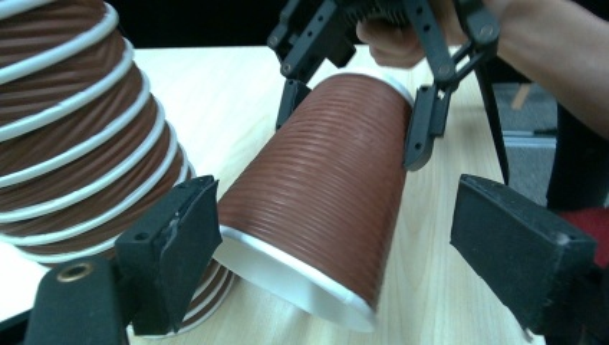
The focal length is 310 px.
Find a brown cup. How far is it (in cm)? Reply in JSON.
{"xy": [309, 204], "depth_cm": 11.2}
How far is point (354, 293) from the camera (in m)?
0.103
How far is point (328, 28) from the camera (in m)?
0.176
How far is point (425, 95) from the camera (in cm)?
14.1
